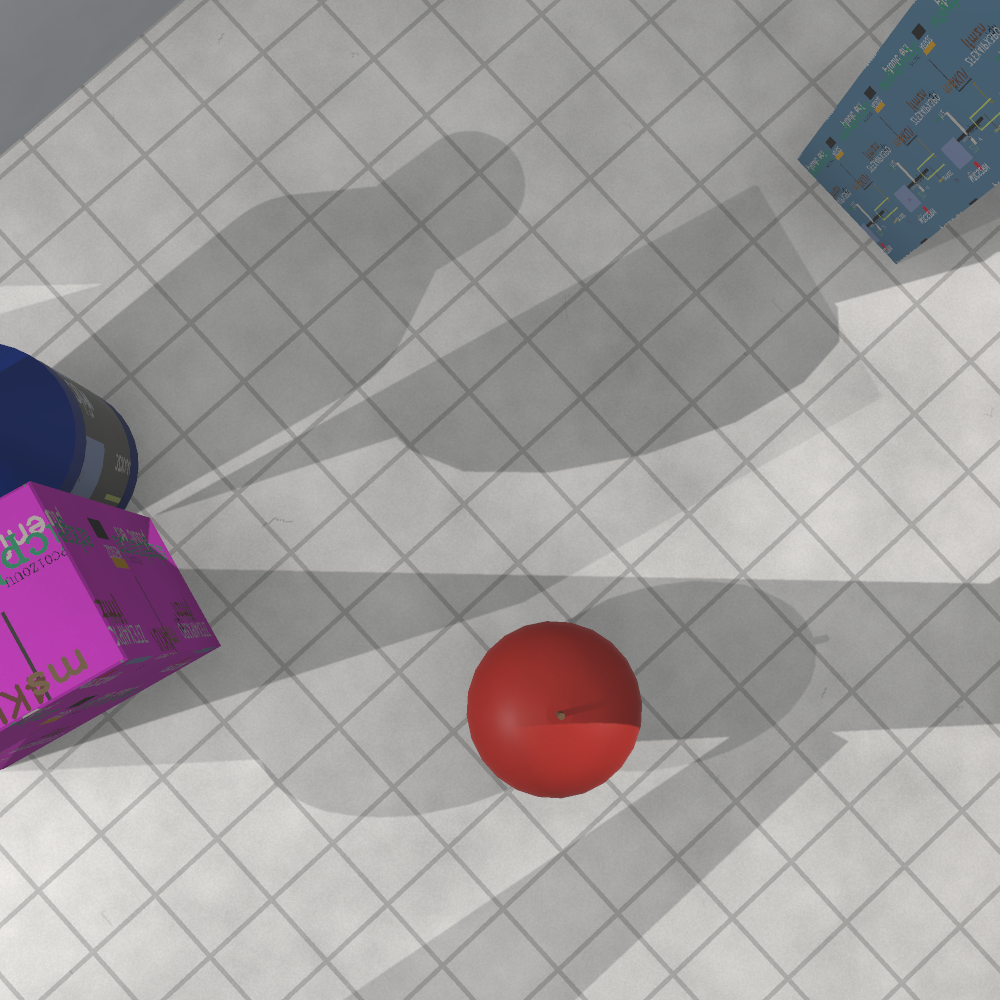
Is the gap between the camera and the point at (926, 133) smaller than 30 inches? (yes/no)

yes

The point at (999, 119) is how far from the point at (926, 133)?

1.8 inches

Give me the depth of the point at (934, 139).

20.0 inches

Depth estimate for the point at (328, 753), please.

23.1 inches

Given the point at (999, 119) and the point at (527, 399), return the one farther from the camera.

the point at (527, 399)

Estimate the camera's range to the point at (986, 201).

24.1 inches

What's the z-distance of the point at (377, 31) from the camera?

24.1 inches

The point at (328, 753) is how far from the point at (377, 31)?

11.9 inches

